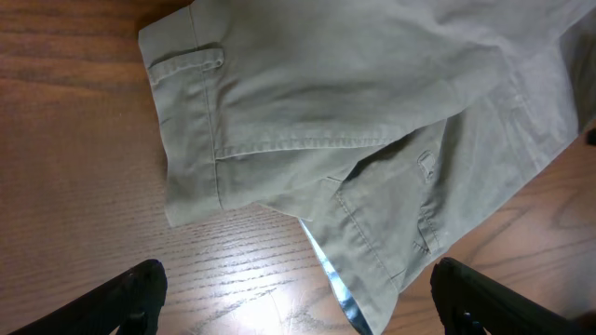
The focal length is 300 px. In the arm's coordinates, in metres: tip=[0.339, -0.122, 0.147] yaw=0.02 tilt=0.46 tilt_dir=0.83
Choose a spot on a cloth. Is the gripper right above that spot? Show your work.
Cloth: pixel (411, 103)
Going straight down, the gripper lands at: (241, 192)
Offset right in the picture ≈ 0.147 m
Offset up in the picture ≈ 0.069 m
Picture right, in the arm's axes = (cos(yaw), sin(yaw)) = (cos(0.02), sin(0.02)) = (1.000, 0.020)
Picture up, in the arm's axes = (-sin(yaw), cos(yaw)) = (-0.020, 1.000)
Move = offset right * picture right + offset up * picture up = 0.147 * (1.000, 0.020) + 0.069 * (-0.020, 1.000) = (0.146, 0.072) m
Goal = tip + move = (0.339, -0.122) + (0.146, 0.072) = (0.485, -0.050) m
Distance to move = sqrt(0.146^2 + 0.072^2) = 0.163 m
Lined up (within 0.02 m)? 0.163 >= 0.02, so no
